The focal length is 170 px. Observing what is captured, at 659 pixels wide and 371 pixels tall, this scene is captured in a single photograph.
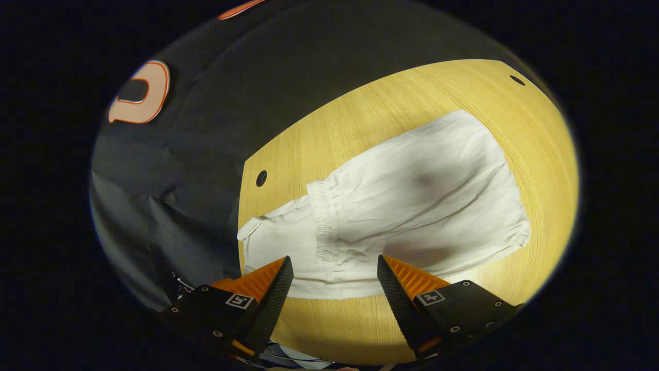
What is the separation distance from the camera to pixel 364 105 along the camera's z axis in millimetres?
323

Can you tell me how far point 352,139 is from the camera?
1.013ft

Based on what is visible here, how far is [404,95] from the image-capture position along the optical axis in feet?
0.895

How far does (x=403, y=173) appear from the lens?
0.209m

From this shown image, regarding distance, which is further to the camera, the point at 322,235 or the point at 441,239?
the point at 322,235

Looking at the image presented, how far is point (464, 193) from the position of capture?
5.43 inches

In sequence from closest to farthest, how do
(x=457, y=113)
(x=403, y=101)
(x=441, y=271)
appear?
1. (x=441, y=271)
2. (x=457, y=113)
3. (x=403, y=101)

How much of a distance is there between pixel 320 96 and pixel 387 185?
320mm

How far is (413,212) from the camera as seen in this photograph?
0.593 feet

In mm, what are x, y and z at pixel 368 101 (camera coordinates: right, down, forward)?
(86, -228, 321)

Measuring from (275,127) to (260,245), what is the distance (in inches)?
14.60

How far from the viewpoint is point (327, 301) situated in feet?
0.747

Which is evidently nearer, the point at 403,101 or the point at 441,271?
the point at 441,271

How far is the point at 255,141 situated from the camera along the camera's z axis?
1.560 ft

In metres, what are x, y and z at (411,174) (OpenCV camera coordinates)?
(0.108, -0.023, 0.201)

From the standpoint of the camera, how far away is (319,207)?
245 millimetres

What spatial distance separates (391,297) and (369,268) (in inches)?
3.47

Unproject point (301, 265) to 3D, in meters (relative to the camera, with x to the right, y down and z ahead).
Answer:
(-0.050, 0.147, 0.254)

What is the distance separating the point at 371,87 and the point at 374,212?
350 mm

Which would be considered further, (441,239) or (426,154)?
(426,154)

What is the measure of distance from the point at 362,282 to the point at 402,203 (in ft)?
0.455

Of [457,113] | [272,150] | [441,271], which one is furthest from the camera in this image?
[272,150]

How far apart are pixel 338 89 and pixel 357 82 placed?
0.054m
